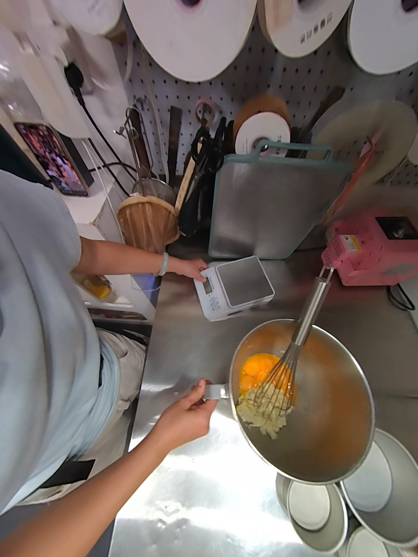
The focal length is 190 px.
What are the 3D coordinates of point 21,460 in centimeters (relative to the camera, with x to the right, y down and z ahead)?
(-17.4, 16.9, 17.7)

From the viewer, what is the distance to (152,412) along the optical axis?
2.111 feet

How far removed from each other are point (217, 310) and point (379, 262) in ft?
1.502

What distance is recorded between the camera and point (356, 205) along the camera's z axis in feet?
2.068

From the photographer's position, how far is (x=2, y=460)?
16.5 cm

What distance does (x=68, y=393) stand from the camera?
0.862ft

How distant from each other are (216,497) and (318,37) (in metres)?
1.980

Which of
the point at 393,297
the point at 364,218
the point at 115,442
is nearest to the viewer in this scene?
the point at 115,442

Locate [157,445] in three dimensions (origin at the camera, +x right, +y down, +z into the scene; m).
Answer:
(-0.077, 0.249, 0.283)

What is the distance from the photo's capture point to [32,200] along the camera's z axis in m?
0.233

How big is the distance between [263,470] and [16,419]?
1.713 metres

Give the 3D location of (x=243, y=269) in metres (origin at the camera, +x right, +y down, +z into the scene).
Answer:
(0.122, -0.033, 0.676)

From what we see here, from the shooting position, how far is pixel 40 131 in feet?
1.270

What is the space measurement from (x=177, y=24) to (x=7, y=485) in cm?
51.2

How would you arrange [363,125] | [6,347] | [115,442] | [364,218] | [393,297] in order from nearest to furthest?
[6,347], [363,125], [115,442], [364,218], [393,297]

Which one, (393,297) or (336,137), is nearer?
(336,137)

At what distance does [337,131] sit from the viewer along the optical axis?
385 mm

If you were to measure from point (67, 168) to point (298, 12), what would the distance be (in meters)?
0.496

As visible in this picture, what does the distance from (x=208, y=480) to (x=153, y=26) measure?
2009mm

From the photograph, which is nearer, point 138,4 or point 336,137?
point 138,4

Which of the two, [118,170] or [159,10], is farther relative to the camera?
[118,170]

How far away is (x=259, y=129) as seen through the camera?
1.140ft

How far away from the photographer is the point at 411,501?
0.356 meters
